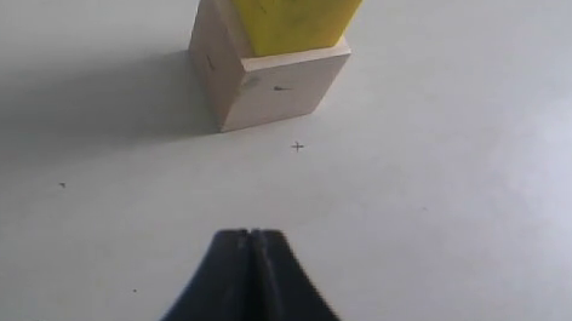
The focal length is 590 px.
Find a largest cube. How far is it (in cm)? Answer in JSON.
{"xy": [252, 91], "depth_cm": 39.6}
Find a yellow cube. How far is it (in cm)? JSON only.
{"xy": [287, 16], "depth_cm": 35.0}
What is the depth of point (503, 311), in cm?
41.1
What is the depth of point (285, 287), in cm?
9.2
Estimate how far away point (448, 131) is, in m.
0.485
